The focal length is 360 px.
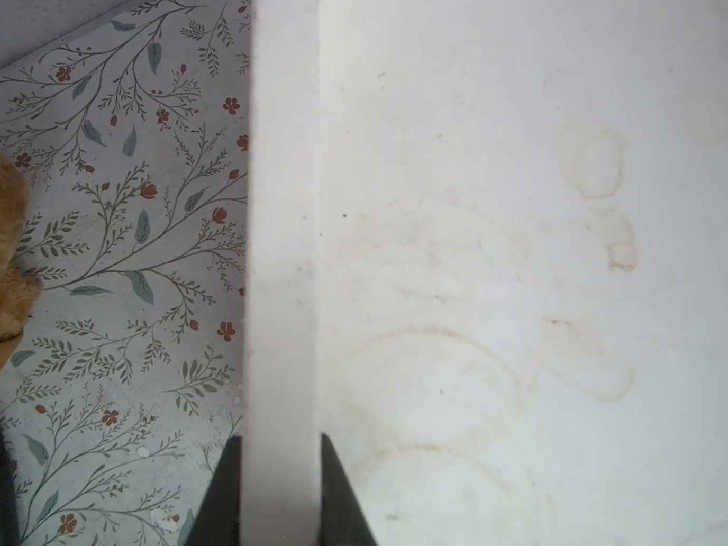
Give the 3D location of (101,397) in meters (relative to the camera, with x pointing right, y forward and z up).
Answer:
(-0.235, 0.286, -0.106)

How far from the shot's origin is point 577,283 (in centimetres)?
12.3

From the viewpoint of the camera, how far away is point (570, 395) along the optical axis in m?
0.120

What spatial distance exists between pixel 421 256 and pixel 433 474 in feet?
0.194

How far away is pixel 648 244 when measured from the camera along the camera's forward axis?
128 millimetres

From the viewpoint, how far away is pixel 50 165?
0.945 feet

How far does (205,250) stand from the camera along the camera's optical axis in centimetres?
31.2

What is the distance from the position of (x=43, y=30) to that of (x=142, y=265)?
251 mm

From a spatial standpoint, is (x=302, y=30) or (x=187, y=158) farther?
(x=187, y=158)

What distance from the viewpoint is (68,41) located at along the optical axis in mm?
299

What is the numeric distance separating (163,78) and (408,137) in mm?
324

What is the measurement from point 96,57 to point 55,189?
132mm

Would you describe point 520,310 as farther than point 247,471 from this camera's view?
Yes

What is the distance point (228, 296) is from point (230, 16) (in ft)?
0.877

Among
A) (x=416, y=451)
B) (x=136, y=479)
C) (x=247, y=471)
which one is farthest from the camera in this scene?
(x=136, y=479)

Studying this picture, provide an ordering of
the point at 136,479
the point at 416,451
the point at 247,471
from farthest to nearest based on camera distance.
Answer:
the point at 136,479
the point at 416,451
the point at 247,471

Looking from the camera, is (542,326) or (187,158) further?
(187,158)

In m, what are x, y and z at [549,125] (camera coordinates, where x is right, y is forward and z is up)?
(0.057, 0.124, 0.044)

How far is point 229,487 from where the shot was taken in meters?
0.071

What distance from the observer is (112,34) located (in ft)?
1.008

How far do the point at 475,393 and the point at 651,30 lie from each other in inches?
4.94

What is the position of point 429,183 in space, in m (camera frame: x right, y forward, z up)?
(0.019, 0.115, 0.026)

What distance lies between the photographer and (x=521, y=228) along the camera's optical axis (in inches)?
4.77
